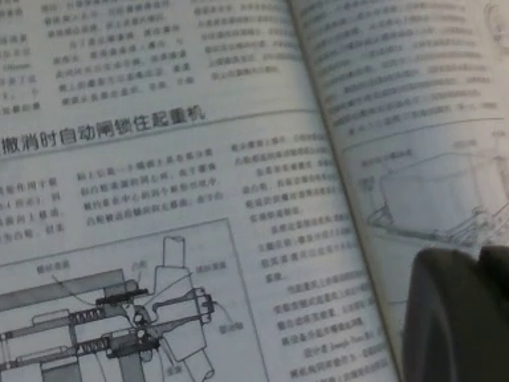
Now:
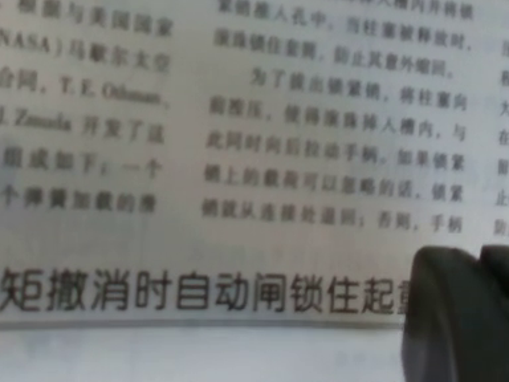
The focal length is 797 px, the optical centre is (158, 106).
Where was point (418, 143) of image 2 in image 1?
[168, 51]
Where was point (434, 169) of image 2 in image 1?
[180, 60]
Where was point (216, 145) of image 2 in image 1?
[63, 78]
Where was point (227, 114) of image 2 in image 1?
[65, 64]
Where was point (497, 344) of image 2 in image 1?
on the gripper
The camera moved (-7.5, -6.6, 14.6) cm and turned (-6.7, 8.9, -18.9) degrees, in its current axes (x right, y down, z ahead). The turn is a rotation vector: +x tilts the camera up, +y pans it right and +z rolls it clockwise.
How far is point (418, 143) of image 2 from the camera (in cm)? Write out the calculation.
Same point in image 1: (168, 51)
Lens distortion: small
With the camera's turn undone = (168, 51) rotated by (6.7, -8.9, 18.9) degrees = (78, -57)
Parallax in x = 78 - 418 = -340 px
Pixels from centre = 78 - 158 = -80 px
Depth = (focal length * move right - pixels from centre * move ahead) / parallax = (797 * (-7.5) - (-80) * 14.6) / (-340) = (-5977.5 - (-1168)) / (-340) = -4809.5 / (-340) = 14.1 cm
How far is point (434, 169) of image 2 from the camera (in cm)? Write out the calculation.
Same point in image 1: (180, 60)
Lens distortion: small
With the camera's turn undone = (180, 60) rotated by (6.7, -8.9, 18.9) degrees = (87, -44)
Parallax in x = 87 - 434 = -347 px
Pixels from centre = 87 - 158 = -71 px
Depth = (focal length * move right - pixels from centre * move ahead) / parallax = (797 * (-7.5) - (-71) * 14.6) / (-347) = (-5977.5 - (-1036.6)) / (-347) = -4940.9 / (-347) = 14.2 cm
